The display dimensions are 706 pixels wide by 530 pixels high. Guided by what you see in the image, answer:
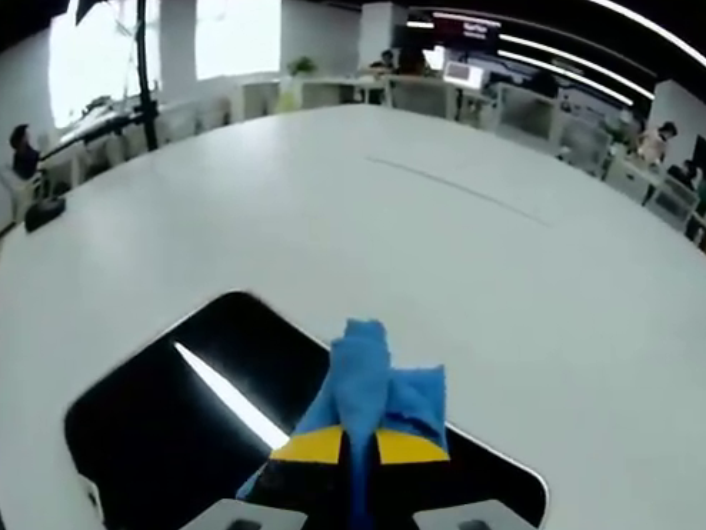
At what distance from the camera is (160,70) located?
3183 mm

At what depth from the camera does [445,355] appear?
0.560 feet

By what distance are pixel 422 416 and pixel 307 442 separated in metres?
0.05

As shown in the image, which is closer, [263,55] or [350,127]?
[350,127]

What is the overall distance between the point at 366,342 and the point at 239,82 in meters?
5.50

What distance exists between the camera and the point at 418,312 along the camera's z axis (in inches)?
7.79

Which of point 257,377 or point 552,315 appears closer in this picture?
point 257,377

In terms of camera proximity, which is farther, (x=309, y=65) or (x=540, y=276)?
(x=309, y=65)

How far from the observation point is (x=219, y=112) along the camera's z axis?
4.20 m

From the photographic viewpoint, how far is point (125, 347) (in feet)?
0.50

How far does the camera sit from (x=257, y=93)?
3.97 m

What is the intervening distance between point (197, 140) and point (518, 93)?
1891 mm

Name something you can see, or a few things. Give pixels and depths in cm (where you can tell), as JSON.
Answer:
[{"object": "cleaning cloth", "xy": [370, 380], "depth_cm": 11.7}, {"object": "mirror", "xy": [156, 430]}]

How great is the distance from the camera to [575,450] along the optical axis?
0.11 metres

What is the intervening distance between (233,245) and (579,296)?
0.32 metres

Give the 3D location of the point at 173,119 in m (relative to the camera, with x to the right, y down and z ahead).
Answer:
(-2.605, -2.239, 3.531)

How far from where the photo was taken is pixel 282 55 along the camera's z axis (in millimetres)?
4573

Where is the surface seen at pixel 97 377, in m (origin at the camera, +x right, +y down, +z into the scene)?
(-0.164, 0.067, 0.131)
